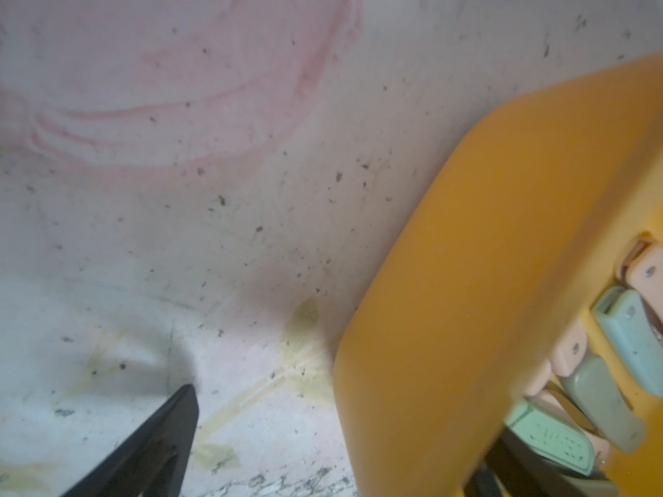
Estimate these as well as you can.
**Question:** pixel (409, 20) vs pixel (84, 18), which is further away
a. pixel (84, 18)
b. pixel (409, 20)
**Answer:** b

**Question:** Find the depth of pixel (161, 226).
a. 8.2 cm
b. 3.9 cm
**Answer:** a

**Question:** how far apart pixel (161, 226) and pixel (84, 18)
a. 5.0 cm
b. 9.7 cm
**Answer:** a

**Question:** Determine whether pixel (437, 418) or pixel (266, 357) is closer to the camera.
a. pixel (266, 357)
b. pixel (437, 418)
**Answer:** b

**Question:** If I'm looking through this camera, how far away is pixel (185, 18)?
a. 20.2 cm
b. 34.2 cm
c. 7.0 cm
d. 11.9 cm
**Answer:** c

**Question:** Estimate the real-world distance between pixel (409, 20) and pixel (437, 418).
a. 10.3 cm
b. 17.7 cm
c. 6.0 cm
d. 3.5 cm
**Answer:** a

